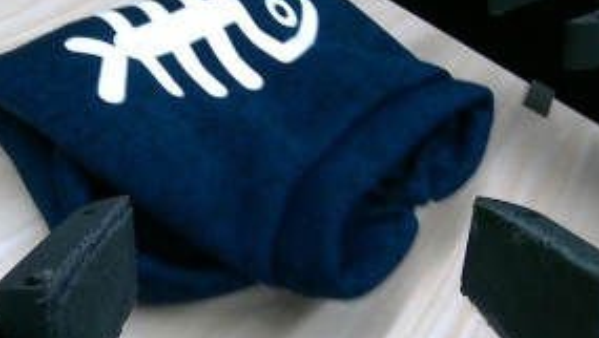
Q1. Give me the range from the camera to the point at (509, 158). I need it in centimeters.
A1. I'd estimate 31 cm.

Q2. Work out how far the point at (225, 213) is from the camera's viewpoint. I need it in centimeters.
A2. It's roughly 15 cm from the lens.

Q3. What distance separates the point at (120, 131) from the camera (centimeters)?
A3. That's 16 cm.

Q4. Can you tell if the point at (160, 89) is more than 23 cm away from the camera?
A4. no

